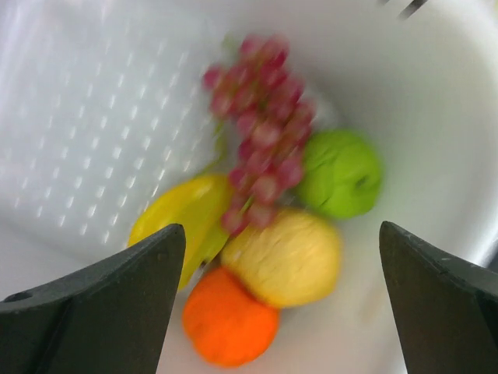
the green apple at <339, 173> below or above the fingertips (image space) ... Above.
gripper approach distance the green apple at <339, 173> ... 0.069 m.
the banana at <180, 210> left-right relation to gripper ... Left.
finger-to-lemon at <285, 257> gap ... 0.082 m.
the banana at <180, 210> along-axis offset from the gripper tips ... 0.056 m.
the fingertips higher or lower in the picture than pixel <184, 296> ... Higher.
